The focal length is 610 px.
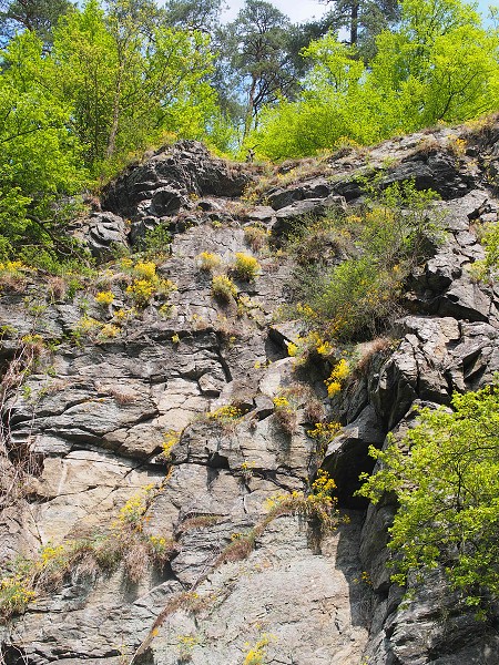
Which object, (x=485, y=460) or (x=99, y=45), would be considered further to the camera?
(x=99, y=45)

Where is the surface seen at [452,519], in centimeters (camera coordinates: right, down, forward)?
(192, 176, 575)

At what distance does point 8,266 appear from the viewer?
1334 cm

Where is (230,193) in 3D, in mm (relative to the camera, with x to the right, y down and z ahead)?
(-574, -4115, 18000)

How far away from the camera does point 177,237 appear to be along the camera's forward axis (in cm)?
1541

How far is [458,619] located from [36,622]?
5586 millimetres

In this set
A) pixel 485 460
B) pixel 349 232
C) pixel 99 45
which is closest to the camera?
pixel 485 460

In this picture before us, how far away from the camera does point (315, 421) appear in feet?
33.9

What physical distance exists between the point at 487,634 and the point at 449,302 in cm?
551

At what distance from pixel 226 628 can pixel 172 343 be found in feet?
19.9

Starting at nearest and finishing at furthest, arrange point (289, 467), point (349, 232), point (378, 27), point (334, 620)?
point (334, 620) → point (289, 467) → point (349, 232) → point (378, 27)

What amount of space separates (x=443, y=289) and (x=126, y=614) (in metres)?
7.01

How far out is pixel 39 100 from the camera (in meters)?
15.5

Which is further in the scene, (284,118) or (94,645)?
(284,118)

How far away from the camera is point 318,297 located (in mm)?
12250

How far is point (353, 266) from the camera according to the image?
1182 centimetres

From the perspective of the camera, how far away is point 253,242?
15594 mm

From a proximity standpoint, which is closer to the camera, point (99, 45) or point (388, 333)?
point (388, 333)

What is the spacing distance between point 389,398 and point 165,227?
359 inches

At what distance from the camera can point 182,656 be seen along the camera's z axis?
7.27m

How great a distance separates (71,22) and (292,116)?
29.4 feet

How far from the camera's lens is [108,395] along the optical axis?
36.9 ft

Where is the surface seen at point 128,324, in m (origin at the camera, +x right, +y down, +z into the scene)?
(-2.55, -0.17, 12.77)
